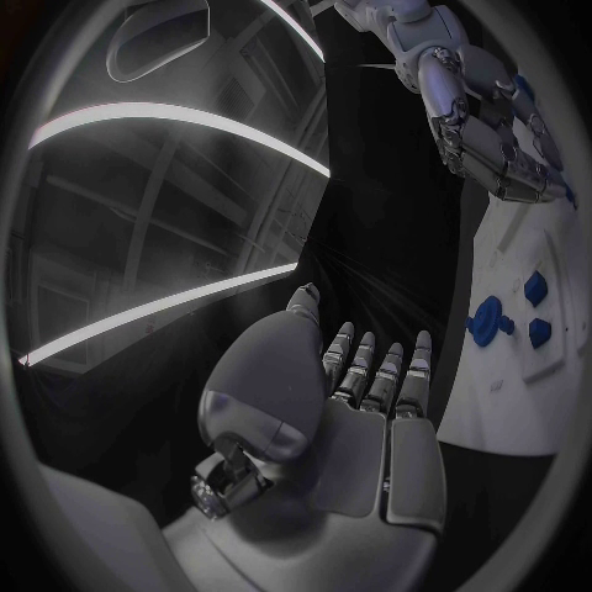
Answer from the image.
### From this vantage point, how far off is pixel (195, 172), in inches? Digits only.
59.3

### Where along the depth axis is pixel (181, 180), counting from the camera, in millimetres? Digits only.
1432

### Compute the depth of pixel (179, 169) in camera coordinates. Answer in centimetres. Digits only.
135.6

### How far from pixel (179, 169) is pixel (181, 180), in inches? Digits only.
4.2

